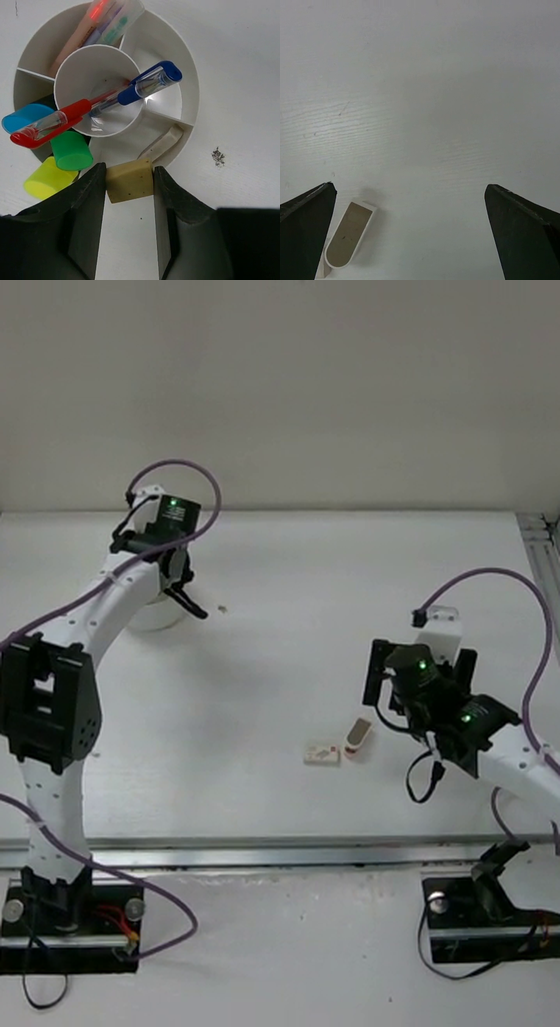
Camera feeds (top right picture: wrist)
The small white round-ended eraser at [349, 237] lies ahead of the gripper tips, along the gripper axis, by 1.3 cm.
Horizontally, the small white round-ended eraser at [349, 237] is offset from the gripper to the left.
